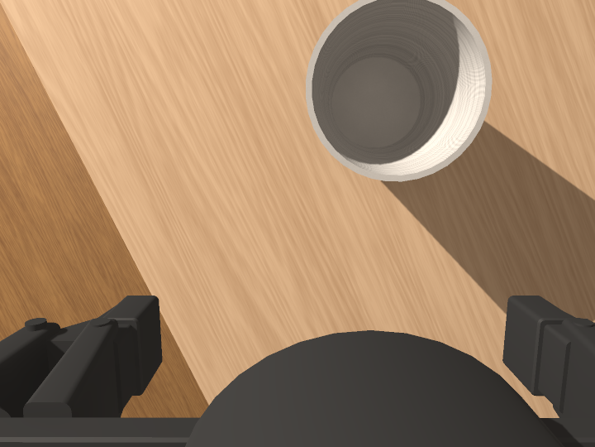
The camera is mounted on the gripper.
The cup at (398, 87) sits 29 centimetres from the camera.
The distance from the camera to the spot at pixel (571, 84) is 29 centimetres.
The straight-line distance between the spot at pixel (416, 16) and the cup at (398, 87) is 6 centimetres.
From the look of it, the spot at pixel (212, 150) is 30 centimetres from the camera.
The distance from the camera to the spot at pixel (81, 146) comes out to 30 centimetres.
